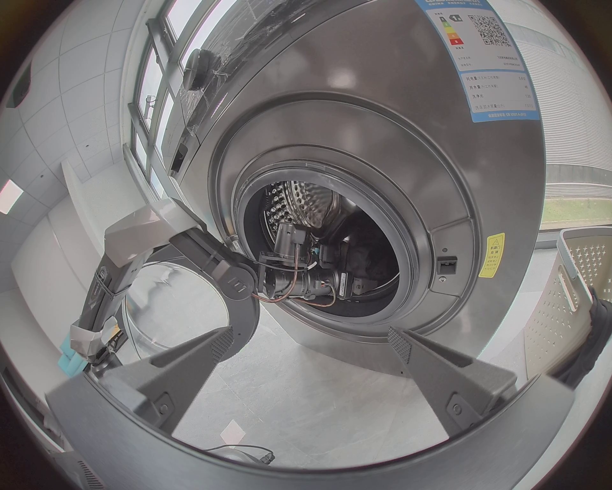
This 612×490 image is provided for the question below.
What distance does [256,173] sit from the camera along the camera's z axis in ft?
0.666

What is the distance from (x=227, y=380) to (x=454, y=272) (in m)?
0.918

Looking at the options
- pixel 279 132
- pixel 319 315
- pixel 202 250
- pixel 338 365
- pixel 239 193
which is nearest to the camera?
pixel 279 132

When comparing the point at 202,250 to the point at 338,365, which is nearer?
the point at 202,250

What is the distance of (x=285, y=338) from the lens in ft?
2.291

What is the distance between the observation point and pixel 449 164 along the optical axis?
94mm

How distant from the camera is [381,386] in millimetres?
382

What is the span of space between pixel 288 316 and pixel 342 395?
0.322m

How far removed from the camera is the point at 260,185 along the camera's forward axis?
211mm

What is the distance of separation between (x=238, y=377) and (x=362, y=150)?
89.6cm

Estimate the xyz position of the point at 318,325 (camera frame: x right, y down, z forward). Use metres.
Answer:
(0.031, 0.203, 0.388)

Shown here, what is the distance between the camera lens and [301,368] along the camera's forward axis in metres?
0.544

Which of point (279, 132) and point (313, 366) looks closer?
point (279, 132)

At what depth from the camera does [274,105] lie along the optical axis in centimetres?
13.2

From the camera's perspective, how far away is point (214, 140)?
0.633 feet

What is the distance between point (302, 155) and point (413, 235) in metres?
0.142

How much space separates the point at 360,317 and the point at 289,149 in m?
0.296

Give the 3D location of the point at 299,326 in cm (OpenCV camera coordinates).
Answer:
(-2.0, 24.4, 46.2)

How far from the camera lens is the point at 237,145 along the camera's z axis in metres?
0.188

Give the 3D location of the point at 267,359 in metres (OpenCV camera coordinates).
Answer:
(-0.173, 0.508, 0.632)

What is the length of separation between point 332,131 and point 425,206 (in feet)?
0.351

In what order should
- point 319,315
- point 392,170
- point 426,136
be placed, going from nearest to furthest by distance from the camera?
point 426,136 < point 392,170 < point 319,315

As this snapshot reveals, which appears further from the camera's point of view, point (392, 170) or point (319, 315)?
point (319, 315)
